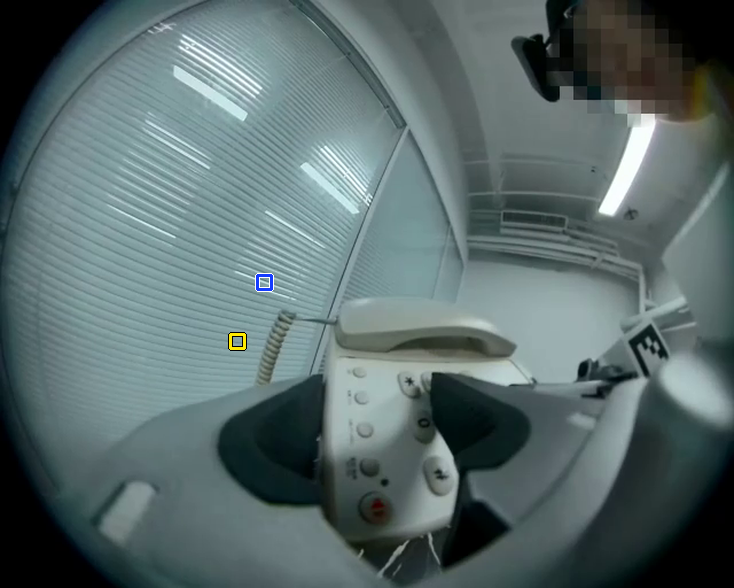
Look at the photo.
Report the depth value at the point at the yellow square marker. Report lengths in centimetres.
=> 43.4
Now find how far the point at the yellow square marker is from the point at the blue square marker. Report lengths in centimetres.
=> 19.9
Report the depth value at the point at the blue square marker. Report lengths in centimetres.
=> 48.3
